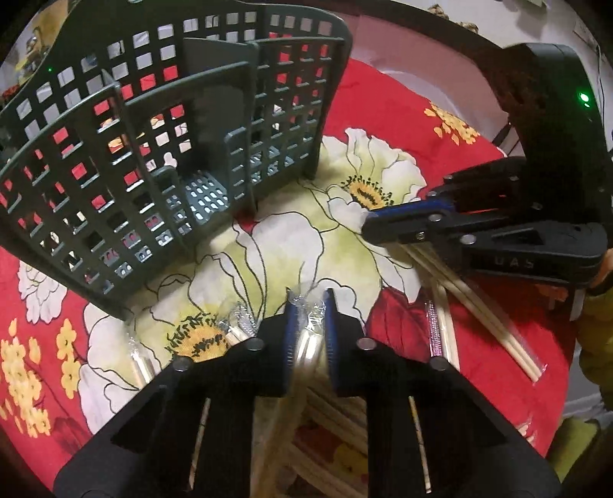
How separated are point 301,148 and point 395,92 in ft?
0.780

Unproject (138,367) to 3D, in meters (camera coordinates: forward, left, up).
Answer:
(0.081, 0.081, -0.060)

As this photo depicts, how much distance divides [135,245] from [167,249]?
0.021 m

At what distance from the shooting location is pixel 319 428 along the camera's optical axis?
3.37 inches

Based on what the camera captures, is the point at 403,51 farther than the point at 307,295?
Yes

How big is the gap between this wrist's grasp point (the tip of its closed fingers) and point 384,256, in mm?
54

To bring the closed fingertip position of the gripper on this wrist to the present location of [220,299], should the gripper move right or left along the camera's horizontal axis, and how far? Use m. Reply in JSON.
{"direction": "left", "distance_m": 0.041}

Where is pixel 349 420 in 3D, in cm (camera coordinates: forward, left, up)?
(8.7, -2.1, -8.3)

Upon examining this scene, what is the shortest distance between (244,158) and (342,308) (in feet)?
0.288

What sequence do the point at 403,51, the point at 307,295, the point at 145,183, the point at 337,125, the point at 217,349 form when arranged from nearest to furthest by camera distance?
the point at 145,183
the point at 217,349
the point at 307,295
the point at 337,125
the point at 403,51

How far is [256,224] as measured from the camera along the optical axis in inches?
5.16

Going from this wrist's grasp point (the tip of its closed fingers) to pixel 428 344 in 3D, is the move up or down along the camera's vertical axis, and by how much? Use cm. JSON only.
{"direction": "down", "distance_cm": 2.1}

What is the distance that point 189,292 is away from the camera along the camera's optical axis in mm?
105

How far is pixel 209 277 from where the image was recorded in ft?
0.363

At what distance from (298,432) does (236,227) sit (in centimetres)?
11.3

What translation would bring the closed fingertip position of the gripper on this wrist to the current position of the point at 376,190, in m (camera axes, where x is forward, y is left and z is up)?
(0.030, -0.050, 0.072)

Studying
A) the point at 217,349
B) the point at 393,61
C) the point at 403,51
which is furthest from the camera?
the point at 393,61

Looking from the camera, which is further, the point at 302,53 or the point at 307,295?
the point at 307,295

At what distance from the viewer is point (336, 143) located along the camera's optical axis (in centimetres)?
18.2

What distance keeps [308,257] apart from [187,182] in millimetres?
96

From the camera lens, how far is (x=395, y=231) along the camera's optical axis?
5.04 inches

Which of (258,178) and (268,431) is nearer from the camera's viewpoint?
(268,431)

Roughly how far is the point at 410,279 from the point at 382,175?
0.085m

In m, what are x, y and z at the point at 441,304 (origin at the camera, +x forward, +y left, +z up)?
(0.124, -0.083, -0.037)

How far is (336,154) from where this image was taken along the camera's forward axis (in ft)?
0.570

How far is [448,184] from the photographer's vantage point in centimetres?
13.4

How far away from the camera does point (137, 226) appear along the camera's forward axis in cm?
7.7
